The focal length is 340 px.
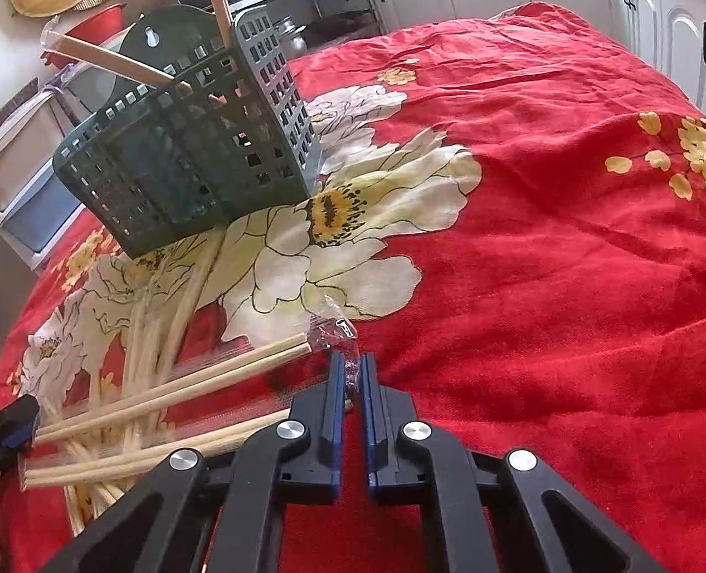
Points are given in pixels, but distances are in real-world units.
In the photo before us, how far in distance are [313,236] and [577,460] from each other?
0.15 meters

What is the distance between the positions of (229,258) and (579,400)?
0.595 feet

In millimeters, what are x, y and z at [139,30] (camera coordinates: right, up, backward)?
(-156, 185, -159)

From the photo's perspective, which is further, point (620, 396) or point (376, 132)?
point (376, 132)

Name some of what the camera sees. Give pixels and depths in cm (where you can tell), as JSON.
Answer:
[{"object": "red floral cloth", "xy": [550, 258], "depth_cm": 12.3}, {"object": "clear wrapper", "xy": [335, 330]}, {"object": "dark green perforated utensil basket", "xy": [194, 147], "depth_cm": 17.0}]

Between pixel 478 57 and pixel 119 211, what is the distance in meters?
0.34

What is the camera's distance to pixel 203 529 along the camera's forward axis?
55mm

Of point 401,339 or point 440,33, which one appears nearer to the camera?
point 401,339

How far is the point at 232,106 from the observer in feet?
0.50

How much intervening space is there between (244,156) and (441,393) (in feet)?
0.52

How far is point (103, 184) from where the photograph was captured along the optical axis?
185 millimetres

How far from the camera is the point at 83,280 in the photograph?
10.00 inches

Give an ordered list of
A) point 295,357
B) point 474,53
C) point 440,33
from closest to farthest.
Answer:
point 295,357 < point 474,53 < point 440,33

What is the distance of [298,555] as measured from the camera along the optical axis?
8.4 cm

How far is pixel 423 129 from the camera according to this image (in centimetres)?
20.5

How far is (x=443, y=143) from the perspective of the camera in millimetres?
184

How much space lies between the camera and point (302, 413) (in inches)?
3.43

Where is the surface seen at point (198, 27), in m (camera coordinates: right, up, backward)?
(-0.105, 0.175, -0.164)
